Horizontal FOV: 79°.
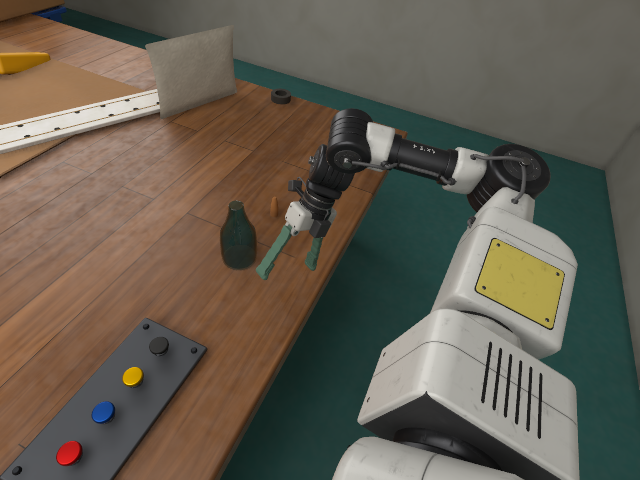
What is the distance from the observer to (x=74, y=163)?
1.47m

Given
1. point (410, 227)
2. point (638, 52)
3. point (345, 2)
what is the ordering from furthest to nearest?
point (345, 2) → point (638, 52) → point (410, 227)

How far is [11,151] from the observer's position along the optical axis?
4.821 ft

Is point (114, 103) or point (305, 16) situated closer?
point (114, 103)

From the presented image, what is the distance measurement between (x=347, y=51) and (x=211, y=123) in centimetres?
230.2

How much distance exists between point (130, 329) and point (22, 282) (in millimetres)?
361

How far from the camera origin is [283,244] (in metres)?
0.78

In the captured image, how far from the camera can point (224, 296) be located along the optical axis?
1134 millimetres

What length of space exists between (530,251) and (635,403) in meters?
1.98

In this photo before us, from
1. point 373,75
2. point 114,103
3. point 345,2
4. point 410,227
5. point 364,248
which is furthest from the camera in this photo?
point 373,75

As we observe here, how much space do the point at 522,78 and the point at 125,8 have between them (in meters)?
4.12

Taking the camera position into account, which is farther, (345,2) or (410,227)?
(345,2)

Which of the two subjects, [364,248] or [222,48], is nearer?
[222,48]

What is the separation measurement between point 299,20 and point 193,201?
2887 millimetres

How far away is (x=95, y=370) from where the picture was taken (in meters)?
0.95

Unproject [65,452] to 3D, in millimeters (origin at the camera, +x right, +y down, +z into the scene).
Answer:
(-515, 430, 788)

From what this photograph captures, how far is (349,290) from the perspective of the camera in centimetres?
217.0

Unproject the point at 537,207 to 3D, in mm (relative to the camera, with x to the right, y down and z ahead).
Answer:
(1607, -240, 2876)

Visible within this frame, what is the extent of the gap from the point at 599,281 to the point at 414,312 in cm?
127.0

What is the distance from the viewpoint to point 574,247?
261.4 centimetres

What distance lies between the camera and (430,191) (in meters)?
2.87

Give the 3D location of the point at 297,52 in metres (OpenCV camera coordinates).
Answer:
(-0.218, -1.821, 3.780)

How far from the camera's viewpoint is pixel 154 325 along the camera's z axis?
103.1 cm
